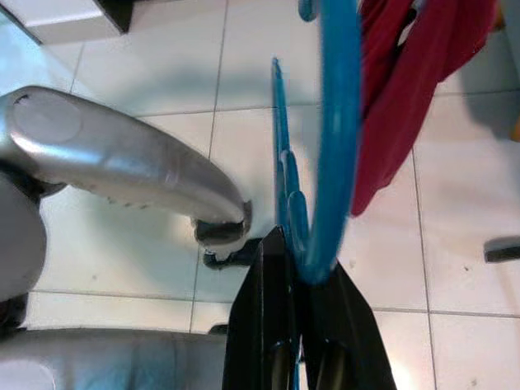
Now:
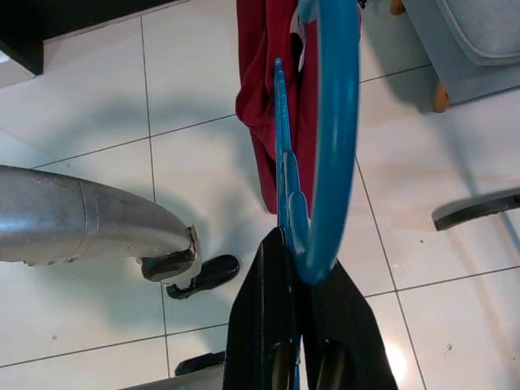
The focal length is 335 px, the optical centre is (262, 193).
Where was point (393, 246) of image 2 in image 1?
[435, 267]
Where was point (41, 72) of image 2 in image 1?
[126, 32]
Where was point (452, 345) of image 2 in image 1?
[478, 381]
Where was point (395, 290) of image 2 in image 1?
[428, 311]
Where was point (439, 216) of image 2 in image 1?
[492, 248]
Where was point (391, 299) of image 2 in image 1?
[421, 319]
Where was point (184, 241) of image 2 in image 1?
[239, 214]
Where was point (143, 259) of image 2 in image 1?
[199, 222]
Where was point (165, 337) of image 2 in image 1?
[191, 302]
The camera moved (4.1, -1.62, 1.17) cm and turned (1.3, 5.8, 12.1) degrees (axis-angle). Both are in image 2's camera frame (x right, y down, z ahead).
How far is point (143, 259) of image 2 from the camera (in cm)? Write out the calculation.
Same point in image 1: (199, 222)
Lens distortion: small
Without the rotation = (199, 222) rotated by (-1.3, -5.8, -12.1) degrees = (172, 247)
Shift in x = 172 - 143 = 29 px
Pixels from centre = 172 - 262 = -90 px
Depth = (focal length * move right - pixels from centre * move ahead) / shift = (335 * 4.1 - (-90) * 1.17) / 29 = (1373.5 - (-105.3)) / 29 = 1478.8 / 29 = 51.0 cm
